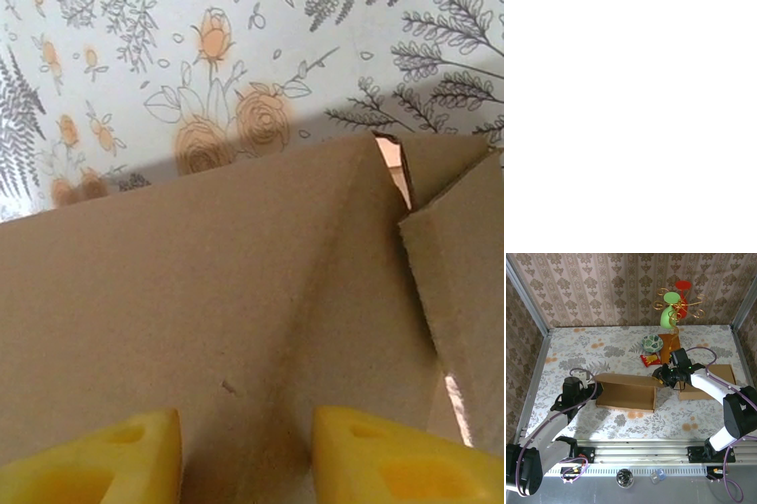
What's the range from the camera to the cardboard at pixel 211,300 (cm)?
12.2cm.
What's the depth to the point at 200,408 (cm)?
10.2cm.
camera to the point at 394,464 distance pls
Use cm.
7.2cm.
Which one's nearer, the point at 251,225 or the point at 161,120?
The point at 251,225.
What's the depth to the point at 229,86 (cm)?
20.6cm.
